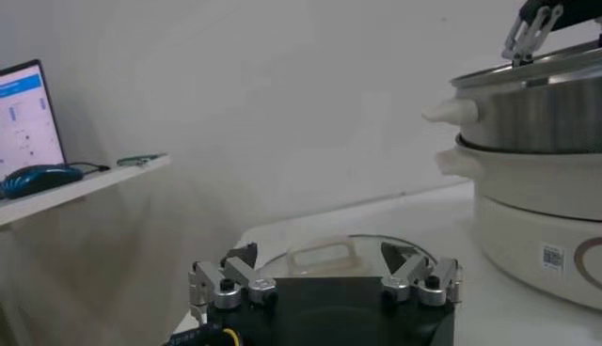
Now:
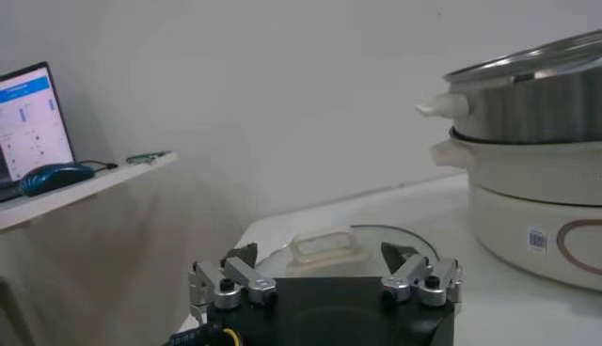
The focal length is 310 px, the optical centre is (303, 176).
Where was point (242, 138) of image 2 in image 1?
[239, 142]
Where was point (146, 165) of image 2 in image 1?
[137, 167]
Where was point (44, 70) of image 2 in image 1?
[36, 68]
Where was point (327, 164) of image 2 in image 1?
[326, 170]
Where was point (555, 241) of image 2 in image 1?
[572, 259]
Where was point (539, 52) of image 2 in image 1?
[552, 57]
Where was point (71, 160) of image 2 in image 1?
[61, 161]
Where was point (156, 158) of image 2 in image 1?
[148, 161]
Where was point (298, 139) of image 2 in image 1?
[297, 144]
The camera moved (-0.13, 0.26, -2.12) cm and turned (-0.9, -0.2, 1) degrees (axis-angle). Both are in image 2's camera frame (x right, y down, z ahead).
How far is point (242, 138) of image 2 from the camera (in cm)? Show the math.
Match in image 1: (239, 142)
Lens distortion: small
Corrected for the turn = (239, 142) rotated by (0.9, 0.2, -1) degrees = (239, 138)
Parallax in x = 239 - 242 = -3 px, too small to triangulate
Depth by eye ≈ 71.6 cm
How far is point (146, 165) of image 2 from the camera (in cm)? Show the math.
Match in image 1: (137, 167)
Lens distortion: small
Corrected for the turn = (137, 167) rotated by (0.9, 0.2, -1) degrees = (138, 165)
Parallax in x = 138 - 146 = -8 px, too small to triangulate
Depth by eye ≈ 52.7 cm
